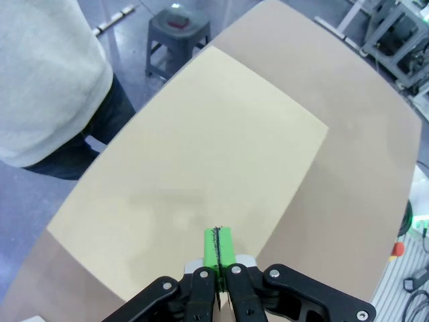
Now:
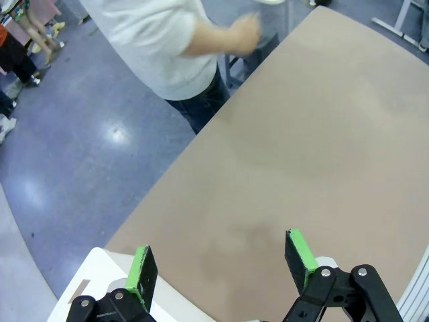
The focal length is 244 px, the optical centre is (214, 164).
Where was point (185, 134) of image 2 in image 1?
hidden
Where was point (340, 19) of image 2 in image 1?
[291, 16]
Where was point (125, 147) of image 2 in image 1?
hidden
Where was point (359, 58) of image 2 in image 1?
[310, 67]
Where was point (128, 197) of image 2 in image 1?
[35, 198]
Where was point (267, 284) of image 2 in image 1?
out of view
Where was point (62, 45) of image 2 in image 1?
out of view
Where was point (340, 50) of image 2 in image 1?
[288, 55]
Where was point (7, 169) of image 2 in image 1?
out of view
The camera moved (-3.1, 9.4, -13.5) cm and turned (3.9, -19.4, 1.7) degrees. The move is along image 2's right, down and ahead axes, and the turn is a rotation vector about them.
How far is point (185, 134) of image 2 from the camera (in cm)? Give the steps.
In image 1: hidden, so can't triangulate
Estimated depth ≈ 168.3 cm
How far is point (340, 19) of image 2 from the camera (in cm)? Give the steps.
In image 1: (291, 16)
Lens distortion: too large to triangulate
Estimated depth ≈ 61.8 cm
